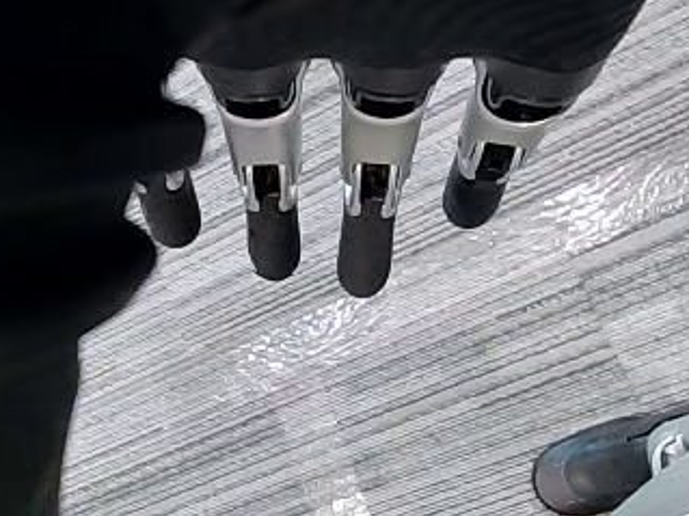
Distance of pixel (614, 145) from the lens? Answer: 56.0 centimetres
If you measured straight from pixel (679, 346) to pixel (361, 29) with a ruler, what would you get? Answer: 53.3 centimetres
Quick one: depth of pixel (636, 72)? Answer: 56.4 centimetres
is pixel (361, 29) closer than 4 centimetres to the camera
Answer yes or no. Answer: no
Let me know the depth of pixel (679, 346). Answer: 52.6 centimetres
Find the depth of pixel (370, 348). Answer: 59.3 centimetres
